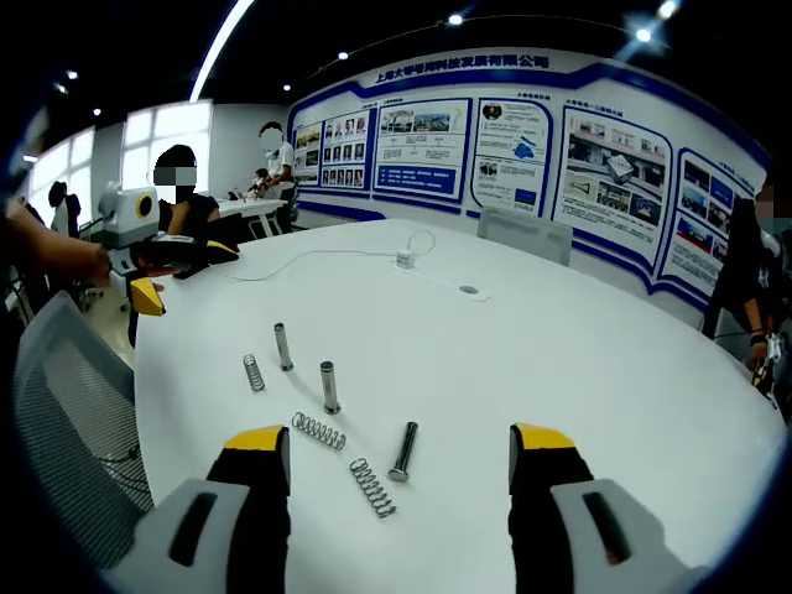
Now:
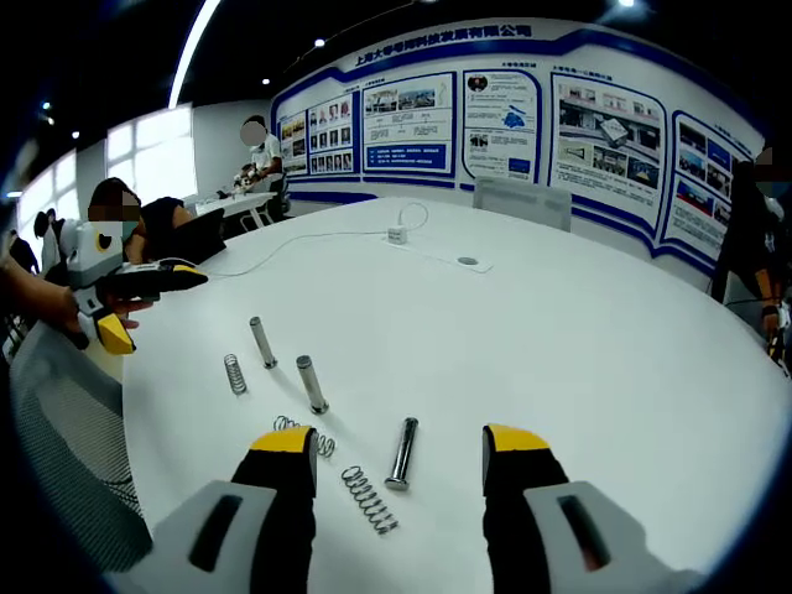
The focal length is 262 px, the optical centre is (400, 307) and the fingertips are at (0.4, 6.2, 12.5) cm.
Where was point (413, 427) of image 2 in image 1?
[413, 430]
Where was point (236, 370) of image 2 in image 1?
[255, 369]
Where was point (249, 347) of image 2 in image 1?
[267, 349]
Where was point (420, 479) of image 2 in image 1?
[418, 473]
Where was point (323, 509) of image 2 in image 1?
[332, 494]
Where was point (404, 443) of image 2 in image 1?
[405, 443]
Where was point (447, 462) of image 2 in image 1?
[441, 460]
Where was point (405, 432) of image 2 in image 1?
[406, 434]
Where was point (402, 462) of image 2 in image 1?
[404, 458]
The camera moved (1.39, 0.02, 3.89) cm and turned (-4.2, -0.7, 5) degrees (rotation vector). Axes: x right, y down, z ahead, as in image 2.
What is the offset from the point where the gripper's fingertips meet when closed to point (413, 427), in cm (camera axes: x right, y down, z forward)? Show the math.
Same point in image 1: (413, 430)
Lens distortion: small
With the camera's turn undone = (413, 430) rotated by (4.2, 0.7, -5) degrees = (425, 406)
Parallax in y = 406 - 427 = -21 px
Pixels from centre = 406 - 307 = 99 px
Depth = (focal length * move down - pixels from centre * move ahead) / parallax = (262 * 0.02 - 99 * 3.89) / (-21) = (5.24 - 385.11) / (-21) = -379.87 / (-21) = 18.1 cm
Right of the camera: about 1.0 cm
Down from the camera: about 8.9 cm
From the fingertips = (right, down, depth) - fingertips = (1.0, 8.9, 18.1) - (0.4, 6.2, 12.5) = (0.6, 2.7, 5.6) cm
Between the fingers? no
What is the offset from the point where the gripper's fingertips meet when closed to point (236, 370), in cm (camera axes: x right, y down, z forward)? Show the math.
Same point in image 1: (255, 369)
Lens distortion: too large to triangulate
Estimated depth: about 22.6 cm
Right of the camera: about -16.8 cm
Down from the camera: about 6.5 cm
From the fingertips = (right, down, depth) - fingertips = (-16.8, 6.5, 22.6) - (0.4, 6.2, 12.5) = (-17.2, 0.3, 10.1) cm
Between the fingers? no
